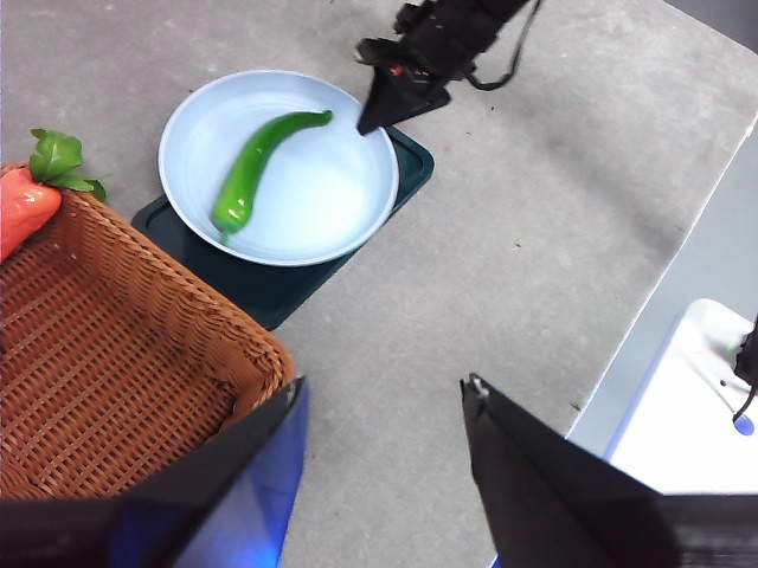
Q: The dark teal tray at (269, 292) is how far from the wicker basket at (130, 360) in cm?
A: ~11.8 centimeters
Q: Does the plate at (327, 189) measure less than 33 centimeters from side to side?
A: Yes
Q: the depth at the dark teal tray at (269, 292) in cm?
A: ~46.1 centimeters
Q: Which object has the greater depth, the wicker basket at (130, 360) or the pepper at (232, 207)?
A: The pepper
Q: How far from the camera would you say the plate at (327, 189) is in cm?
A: ~52.1 centimeters
